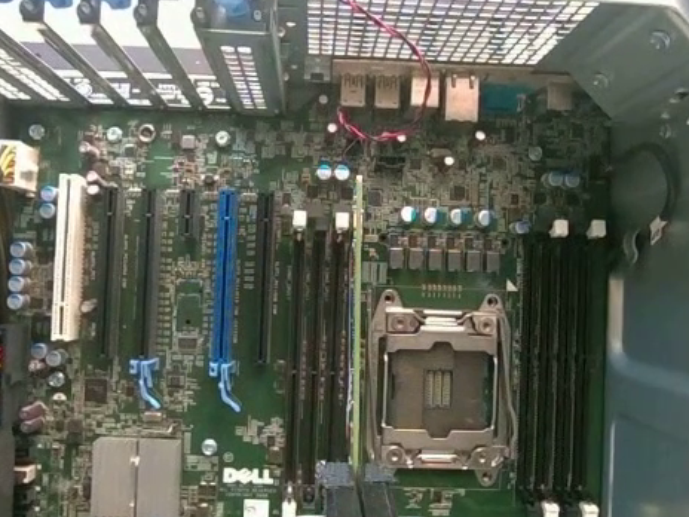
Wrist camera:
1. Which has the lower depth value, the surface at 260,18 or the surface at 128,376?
surface at 260,18
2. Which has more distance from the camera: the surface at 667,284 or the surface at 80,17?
surface at 667,284
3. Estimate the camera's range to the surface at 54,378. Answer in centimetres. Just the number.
30.5
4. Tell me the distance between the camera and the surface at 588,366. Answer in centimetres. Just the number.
32.2
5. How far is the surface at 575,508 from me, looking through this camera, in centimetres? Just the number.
30.5
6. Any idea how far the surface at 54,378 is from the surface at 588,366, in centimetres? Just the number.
28.9
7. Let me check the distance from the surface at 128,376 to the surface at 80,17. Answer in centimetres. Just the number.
18.3
